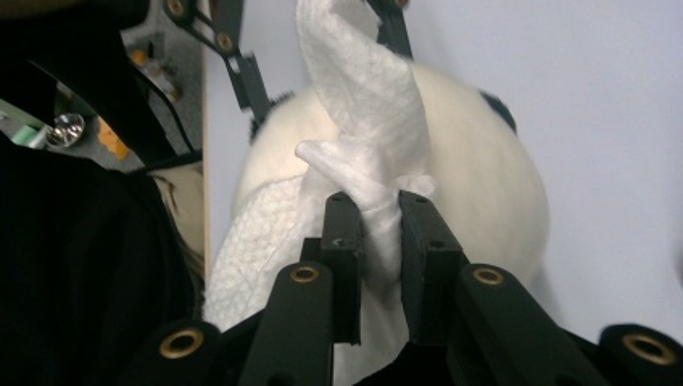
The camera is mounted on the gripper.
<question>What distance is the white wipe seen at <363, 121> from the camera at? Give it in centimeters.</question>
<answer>11 centimeters</answer>
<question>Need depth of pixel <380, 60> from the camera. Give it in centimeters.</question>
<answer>10 centimeters</answer>
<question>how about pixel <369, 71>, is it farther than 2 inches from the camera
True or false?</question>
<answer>true</answer>
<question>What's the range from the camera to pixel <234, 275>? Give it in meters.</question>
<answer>0.10 meters</answer>
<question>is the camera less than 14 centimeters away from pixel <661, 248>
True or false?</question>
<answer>false</answer>
